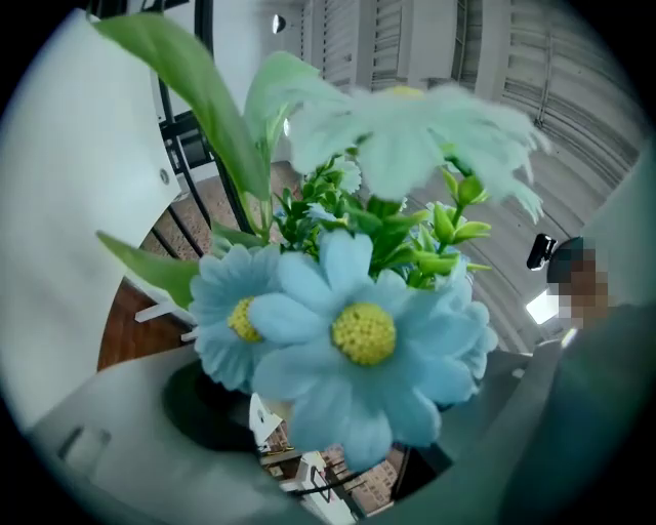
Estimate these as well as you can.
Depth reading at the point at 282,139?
The point at 282,139 has a depth from the camera of 453 cm.
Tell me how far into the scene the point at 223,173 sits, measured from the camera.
The distance from the camera to the point at 223,173 is 67 cm.
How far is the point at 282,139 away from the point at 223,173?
The estimated distance from the point at 223,173 to the point at 282,139 is 548 cm.
